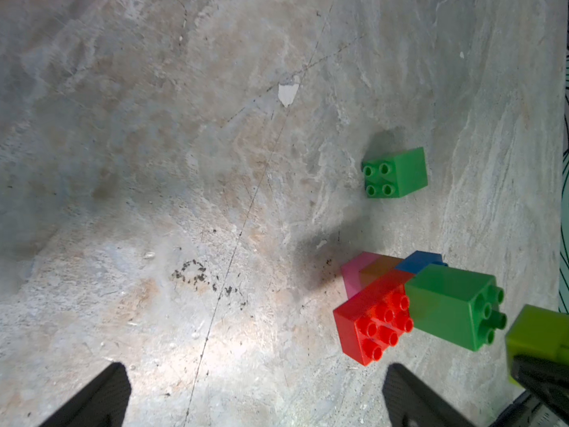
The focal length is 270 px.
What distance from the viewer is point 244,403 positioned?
0.637 ft

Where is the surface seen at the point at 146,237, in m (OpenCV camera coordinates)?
(-0.083, 0.014, 0.154)

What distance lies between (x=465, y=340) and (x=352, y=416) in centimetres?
14.4

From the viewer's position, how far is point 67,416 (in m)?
0.061

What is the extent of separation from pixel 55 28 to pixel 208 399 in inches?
8.81

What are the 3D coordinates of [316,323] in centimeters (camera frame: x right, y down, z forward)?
(2.6, 8.6, 22.9)

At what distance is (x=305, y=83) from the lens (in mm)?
215

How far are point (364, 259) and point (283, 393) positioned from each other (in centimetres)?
12.2

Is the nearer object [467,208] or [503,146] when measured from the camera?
[467,208]

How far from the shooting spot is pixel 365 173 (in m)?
0.249

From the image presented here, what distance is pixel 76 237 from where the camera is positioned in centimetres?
13.4

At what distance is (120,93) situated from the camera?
5.68 inches

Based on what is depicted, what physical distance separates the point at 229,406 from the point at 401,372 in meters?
0.148

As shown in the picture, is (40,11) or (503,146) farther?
(503,146)

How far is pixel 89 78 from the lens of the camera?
136mm

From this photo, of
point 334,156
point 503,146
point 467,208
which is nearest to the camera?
point 334,156

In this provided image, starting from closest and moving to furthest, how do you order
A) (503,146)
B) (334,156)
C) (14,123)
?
(14,123) < (334,156) < (503,146)

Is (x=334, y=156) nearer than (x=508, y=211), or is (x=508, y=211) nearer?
(x=334, y=156)

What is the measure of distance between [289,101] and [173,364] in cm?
18.9

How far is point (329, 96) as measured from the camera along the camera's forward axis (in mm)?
229

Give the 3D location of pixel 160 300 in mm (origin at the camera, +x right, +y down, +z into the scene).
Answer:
(-77, 51, 160)

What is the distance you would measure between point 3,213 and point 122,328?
0.268ft

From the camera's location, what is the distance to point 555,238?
0.513 meters
